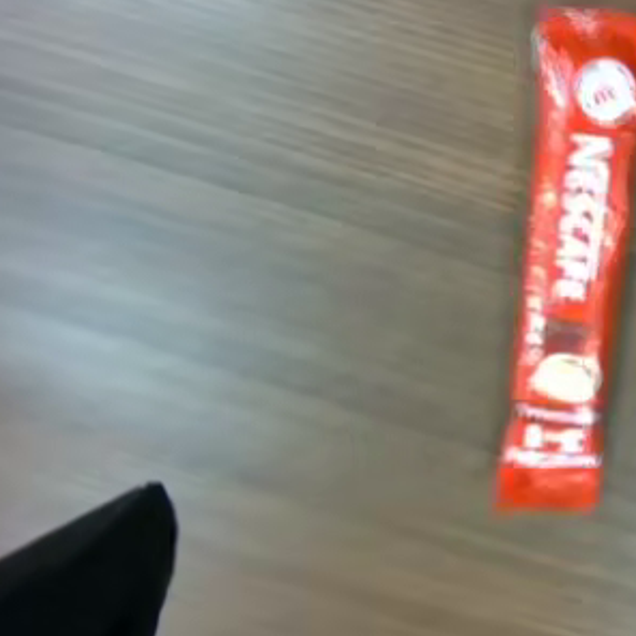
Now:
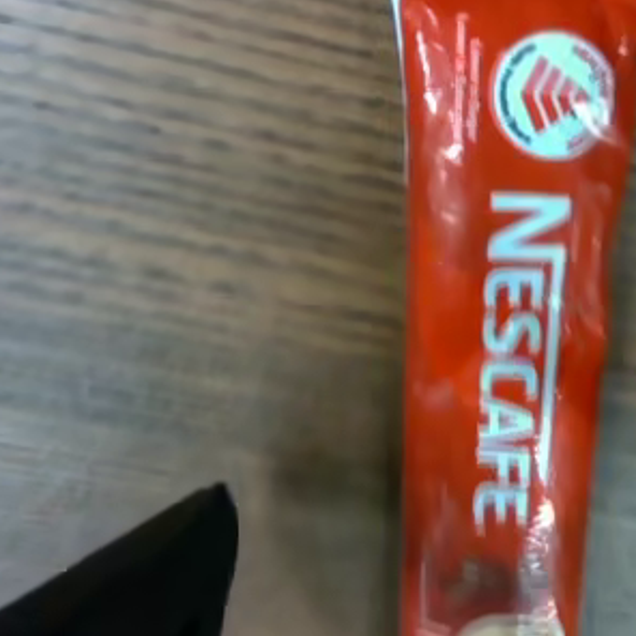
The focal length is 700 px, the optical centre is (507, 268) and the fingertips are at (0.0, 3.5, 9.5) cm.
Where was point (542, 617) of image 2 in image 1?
[589, 361]
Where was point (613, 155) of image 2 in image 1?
[635, 120]
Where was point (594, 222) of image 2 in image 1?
[624, 152]
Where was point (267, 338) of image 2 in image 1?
[435, 190]
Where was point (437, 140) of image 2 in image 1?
[550, 109]
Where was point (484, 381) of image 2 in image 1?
[563, 225]
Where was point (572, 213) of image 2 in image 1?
[612, 147]
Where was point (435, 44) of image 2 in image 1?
[553, 63]
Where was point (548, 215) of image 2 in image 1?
[600, 147]
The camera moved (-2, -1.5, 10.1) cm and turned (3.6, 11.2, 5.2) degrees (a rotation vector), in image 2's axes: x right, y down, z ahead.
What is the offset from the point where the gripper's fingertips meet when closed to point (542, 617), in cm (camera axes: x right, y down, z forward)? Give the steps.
In image 1: (589, 361)
Lens distortion: small
Without the rotation = (589, 361) rotated by (-3.6, -11.2, -5.2) degrees = (462, 404)
Parallax in y = 404 - 617 = -213 px
Pixels from centre = 404 - 268 = 136 px
Depth = (focal length * move down - pixels from centre * move ahead) / parallax = (700 * (-1.5) - 136 * 10.1) / (-213) = (-1050 - 1373.6) / (-213) = -2423.6 / (-213) = 11.4 cm
Right of the camera = (x - centre x) * depth / focal length = (542 - 507) * 11.4 / 700 = 0.6 cm
Down from the camera = (y - centre y) * depth / focal length = (617 - 268) * 11.4 / 700 = 5.7 cm
Offset = (right, down, depth) - fingertips = (0.6, 5.7, 11.4) - (0.0, 3.5, 9.5) = (0.6, 2.2, 1.9) cm
Between the fingers? no
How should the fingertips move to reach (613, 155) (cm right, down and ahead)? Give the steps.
In image 1: (635, 120)
Lens distortion: small
Without the rotation = (635, 120) rotated by (-3.6, -11.2, -5.2) degrees = (485, 163)
Parallax in x = 485 - 613 = -128 px
Pixels from centre = 485 - 507 = -22 px
Depth = (focal length * move right - pixels from centre * move ahead) / parallax = (700 * (-2) - (-22) * 10.1) / (-128) = (-1400 - (-222.2)) / (-128) = -1177.8 / (-128) = 9.2 cm
Right of the camera = (x - centre x) * depth / focal length = (613 - 507) * 9.2 / 700 = 1.4 cm
Down from the camera = (y - centre y) * depth / focal length = (155 - 268) * 9.2 / 700 = -1.5 cm
Offset = (right, down, depth) - fingertips = (1.4, -1.5, 9.2) - (0.0, 3.5, 9.5) = (1.4, -5.0, -0.3) cm
Between the fingers? no
